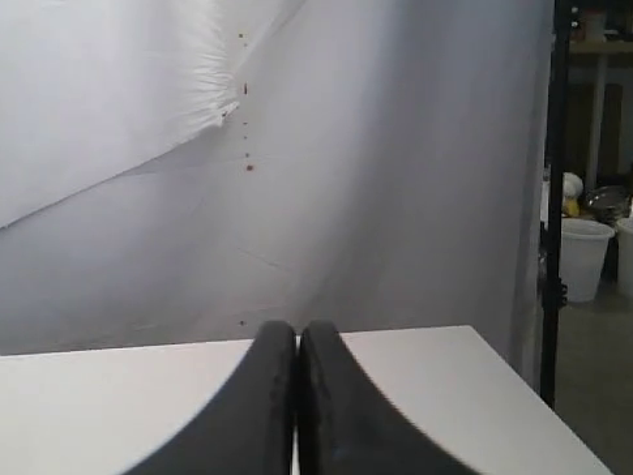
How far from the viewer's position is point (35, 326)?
99.7 cm

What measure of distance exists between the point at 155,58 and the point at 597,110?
3261mm

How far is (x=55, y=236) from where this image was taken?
0.962m

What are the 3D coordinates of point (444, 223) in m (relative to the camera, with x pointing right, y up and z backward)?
(0.213, 0.023, -1.082)

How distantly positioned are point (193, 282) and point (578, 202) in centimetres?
303.8

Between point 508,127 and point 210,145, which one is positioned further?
point 508,127

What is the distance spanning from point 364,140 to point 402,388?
0.491m

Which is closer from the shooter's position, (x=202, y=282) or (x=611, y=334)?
(x=202, y=282)

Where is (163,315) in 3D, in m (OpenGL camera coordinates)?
(-0.248, -0.126, -1.036)

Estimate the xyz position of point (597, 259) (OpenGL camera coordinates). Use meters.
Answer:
(1.275, -0.097, -3.011)

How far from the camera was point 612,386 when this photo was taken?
2.262 metres

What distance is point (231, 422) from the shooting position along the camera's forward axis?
3.17 inches

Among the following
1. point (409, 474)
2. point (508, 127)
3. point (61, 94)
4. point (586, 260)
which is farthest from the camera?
point (586, 260)

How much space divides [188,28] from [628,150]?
3640 millimetres

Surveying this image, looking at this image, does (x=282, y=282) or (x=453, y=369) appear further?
(x=282, y=282)

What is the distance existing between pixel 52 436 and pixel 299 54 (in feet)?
2.133

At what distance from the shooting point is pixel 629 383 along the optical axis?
7.533 feet

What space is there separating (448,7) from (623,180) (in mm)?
3158

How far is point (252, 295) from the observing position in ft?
3.468

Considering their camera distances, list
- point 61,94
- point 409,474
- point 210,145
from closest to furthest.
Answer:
point 409,474, point 61,94, point 210,145

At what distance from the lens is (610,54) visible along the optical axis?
367.2cm

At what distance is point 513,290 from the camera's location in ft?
3.741

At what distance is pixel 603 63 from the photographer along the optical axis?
143.06 inches
